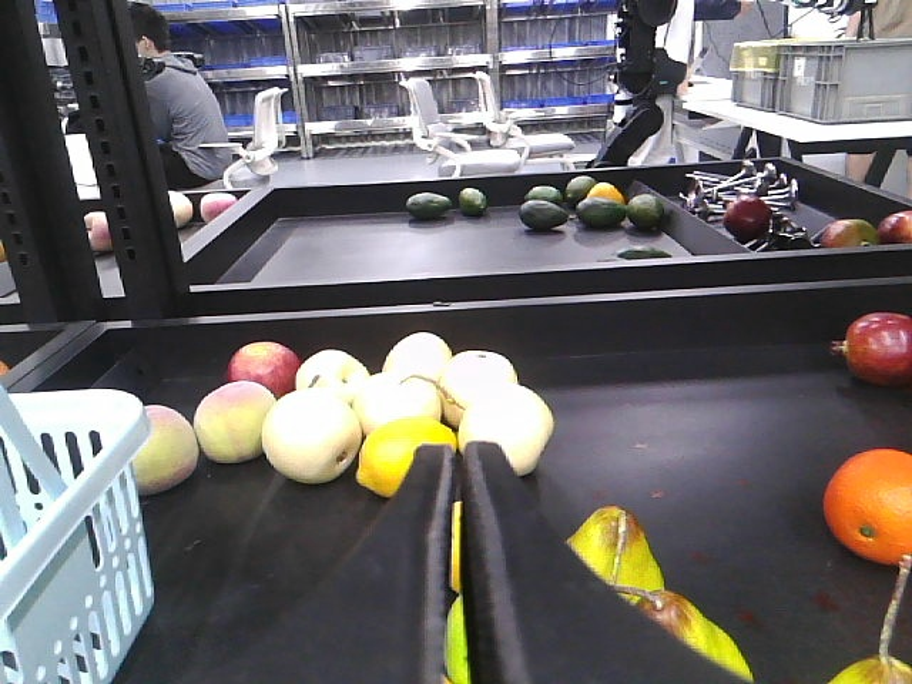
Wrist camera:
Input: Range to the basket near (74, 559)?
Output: 15.1 inches
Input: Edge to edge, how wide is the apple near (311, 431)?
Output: 3.2 inches
